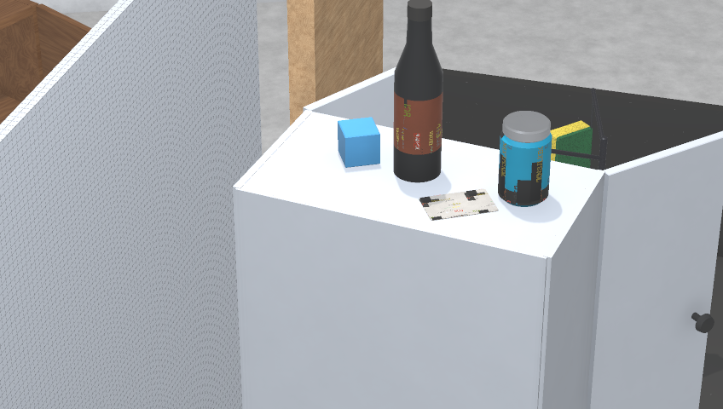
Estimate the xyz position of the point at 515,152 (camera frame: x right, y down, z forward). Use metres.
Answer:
(0.184, -0.063, 2.181)

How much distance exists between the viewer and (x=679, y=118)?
3.03 metres

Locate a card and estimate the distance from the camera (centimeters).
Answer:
(458, 204), 222.7 centimeters

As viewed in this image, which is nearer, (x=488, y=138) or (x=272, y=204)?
(x=272, y=204)

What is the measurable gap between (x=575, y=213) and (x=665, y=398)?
1.531ft

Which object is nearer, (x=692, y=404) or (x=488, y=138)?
(x=692, y=404)

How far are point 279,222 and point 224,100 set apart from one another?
33.71 inches

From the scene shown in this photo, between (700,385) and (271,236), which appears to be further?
(700,385)

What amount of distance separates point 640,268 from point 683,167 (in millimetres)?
148

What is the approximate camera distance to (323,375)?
2.35 m

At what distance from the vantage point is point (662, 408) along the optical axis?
2566 millimetres

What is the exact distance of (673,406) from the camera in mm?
2578

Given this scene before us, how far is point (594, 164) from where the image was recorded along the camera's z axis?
10.233ft

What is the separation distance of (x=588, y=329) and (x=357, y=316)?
32.5cm

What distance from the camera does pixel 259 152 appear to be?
331.3cm

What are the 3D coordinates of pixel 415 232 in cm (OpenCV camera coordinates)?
(6.5, 3.3, 218.3)

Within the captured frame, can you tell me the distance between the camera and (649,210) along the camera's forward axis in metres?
2.36

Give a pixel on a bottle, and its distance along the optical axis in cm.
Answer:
(418,100), 221.4 cm

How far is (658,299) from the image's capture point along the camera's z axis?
2.45 meters
